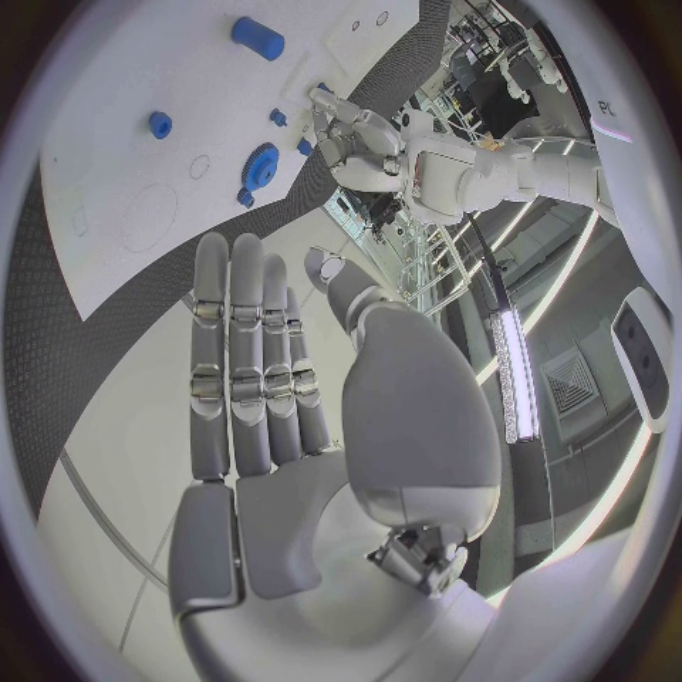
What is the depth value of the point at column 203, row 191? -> 0.167m
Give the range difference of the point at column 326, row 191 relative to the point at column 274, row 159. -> 0.408m
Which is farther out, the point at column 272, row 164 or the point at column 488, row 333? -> the point at column 488, row 333
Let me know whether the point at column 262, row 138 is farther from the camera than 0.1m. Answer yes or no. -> yes
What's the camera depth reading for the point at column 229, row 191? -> 0.210m
